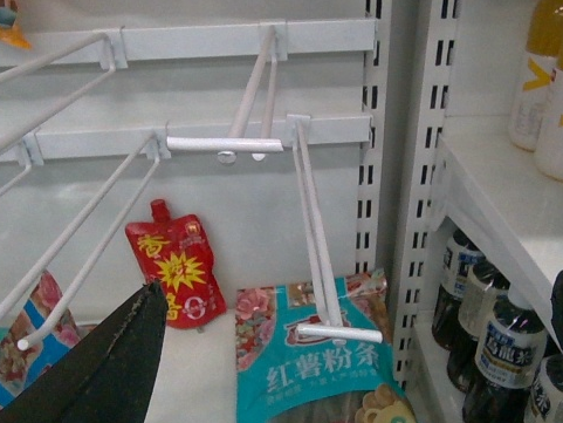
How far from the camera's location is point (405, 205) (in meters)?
0.60

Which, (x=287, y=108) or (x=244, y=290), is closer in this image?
(x=287, y=108)

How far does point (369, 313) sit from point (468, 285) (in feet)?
0.41

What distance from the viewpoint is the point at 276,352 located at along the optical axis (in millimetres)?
552

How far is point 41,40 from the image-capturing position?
0.44 meters

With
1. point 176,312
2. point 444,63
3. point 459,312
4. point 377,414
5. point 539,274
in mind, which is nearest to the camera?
point 539,274

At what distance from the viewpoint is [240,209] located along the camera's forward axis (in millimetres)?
580

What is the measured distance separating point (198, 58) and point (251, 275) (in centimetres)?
29.4

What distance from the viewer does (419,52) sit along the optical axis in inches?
19.84

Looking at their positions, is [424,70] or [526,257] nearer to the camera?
[526,257]

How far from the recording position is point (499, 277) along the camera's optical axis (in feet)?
1.60

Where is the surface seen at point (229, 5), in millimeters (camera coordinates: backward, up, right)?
(-448, 198, -49)

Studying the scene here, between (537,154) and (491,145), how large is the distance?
0.06 meters

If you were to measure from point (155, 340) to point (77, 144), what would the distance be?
455mm

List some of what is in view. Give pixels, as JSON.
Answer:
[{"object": "white wire hooks", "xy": [309, 209]}]

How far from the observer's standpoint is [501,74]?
1.637 ft

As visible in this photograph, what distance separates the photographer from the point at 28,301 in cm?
36.0

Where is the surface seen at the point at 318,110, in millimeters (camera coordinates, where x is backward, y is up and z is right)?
(-514, 111, 42)
